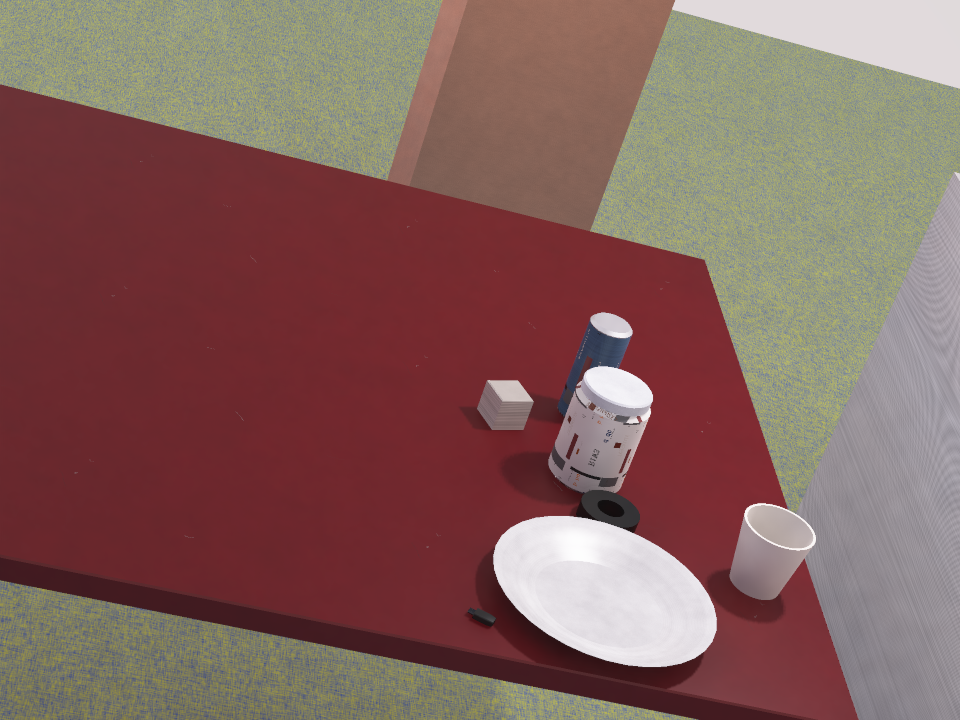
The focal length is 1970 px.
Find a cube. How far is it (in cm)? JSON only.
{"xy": [505, 405], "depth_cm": 229.5}
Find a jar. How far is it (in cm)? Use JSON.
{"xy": [601, 430], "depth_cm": 220.1}
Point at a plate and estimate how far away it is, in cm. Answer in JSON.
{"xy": [605, 591], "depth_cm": 208.9}
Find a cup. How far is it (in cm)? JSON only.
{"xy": [769, 550], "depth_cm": 213.0}
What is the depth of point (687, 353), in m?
2.631
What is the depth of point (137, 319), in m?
2.284
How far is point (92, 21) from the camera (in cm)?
506.0
